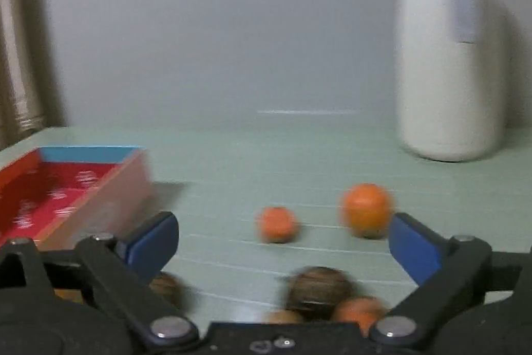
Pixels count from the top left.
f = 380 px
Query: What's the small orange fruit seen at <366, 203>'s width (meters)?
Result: 0.040 m
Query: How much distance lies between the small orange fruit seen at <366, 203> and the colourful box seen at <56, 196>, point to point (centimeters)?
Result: 36.8 cm
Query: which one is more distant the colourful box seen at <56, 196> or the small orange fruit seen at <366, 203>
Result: the colourful box
